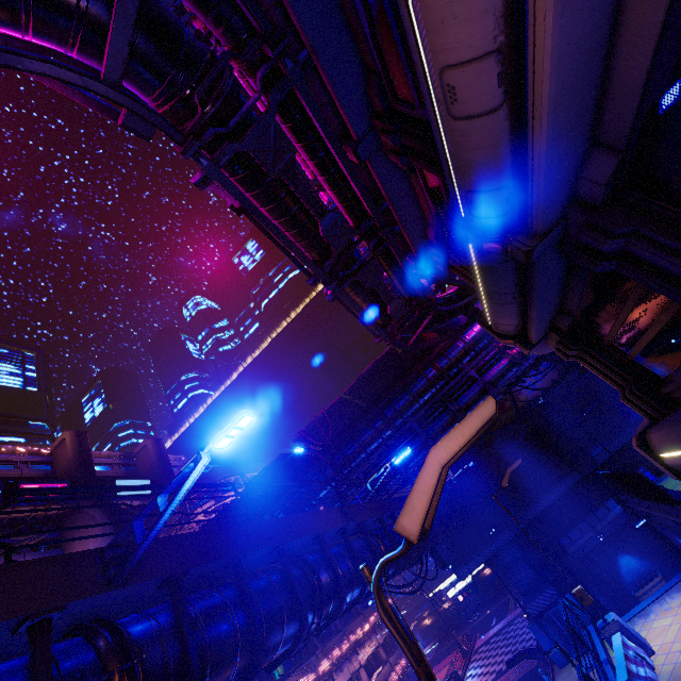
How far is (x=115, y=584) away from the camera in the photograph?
498 cm

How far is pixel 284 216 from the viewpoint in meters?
8.23

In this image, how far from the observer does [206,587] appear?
23.1ft

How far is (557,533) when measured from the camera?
26406 millimetres

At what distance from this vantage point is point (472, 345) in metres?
22.5

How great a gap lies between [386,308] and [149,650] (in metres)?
11.1

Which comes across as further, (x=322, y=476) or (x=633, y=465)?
(x=633, y=465)

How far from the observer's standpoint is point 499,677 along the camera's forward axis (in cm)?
3031

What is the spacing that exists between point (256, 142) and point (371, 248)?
4.47 m

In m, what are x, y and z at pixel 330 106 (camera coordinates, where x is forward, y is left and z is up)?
(7.38, 0.22, 5.06)

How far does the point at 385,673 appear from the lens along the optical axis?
34.3m

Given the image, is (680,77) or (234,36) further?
(234,36)

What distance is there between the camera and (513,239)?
17.5 feet

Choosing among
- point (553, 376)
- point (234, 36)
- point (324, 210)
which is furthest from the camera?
point (553, 376)

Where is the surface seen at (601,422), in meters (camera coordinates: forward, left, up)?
(26.95, -20.68, -6.53)

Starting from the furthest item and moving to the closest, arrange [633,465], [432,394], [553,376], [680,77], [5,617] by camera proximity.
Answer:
[553,376] → [633,465] → [432,394] → [5,617] → [680,77]

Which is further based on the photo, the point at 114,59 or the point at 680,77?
the point at 114,59

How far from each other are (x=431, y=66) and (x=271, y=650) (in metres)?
10.1

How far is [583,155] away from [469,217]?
1601mm

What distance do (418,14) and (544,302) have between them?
603 centimetres

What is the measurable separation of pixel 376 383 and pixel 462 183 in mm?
18188

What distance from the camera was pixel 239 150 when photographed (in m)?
6.23

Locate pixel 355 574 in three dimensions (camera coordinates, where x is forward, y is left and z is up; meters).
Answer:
(10.48, -0.47, -7.19)
